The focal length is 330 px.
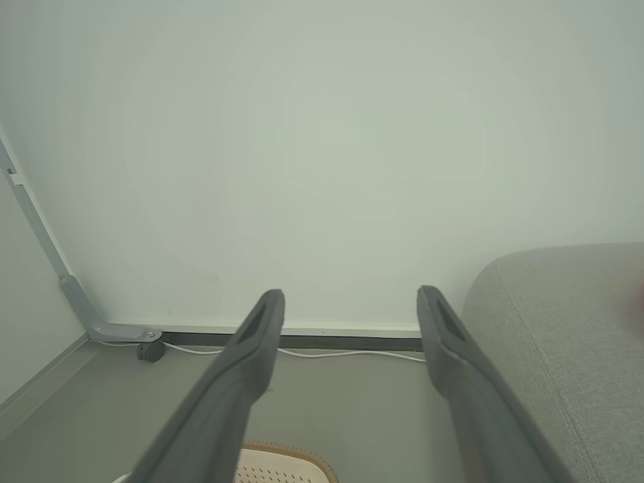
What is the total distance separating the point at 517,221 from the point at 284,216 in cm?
46.7

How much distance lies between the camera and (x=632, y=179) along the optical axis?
53.7 cm

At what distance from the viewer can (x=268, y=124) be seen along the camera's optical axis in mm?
641

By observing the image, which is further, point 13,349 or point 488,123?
point 13,349

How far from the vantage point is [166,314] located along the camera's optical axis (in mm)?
914

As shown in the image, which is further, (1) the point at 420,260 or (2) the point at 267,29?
(1) the point at 420,260

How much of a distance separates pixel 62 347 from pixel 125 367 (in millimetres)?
157

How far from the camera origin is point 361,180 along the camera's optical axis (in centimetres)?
64.7

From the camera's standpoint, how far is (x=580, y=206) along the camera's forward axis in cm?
57.7

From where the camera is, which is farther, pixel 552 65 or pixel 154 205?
pixel 154 205

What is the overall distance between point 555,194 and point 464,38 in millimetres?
312

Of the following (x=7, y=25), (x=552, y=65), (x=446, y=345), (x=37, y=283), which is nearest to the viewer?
(x=446, y=345)

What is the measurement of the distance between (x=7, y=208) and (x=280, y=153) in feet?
2.042

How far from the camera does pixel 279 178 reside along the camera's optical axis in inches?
26.79

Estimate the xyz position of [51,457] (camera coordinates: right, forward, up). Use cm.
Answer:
(-55.3, 65.2, -44.0)

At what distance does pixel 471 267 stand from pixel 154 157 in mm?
697

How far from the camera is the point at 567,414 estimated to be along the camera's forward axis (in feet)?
0.798

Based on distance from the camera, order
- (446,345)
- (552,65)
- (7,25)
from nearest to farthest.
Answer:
(446,345) < (552,65) < (7,25)

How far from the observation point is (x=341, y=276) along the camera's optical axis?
0.750 metres

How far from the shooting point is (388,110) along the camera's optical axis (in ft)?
1.921

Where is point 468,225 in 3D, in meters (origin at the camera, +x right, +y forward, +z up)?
(0.289, 0.639, 0.031)

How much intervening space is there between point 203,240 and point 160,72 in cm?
33.9

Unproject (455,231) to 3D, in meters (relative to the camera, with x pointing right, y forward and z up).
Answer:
(0.268, 0.649, 0.021)
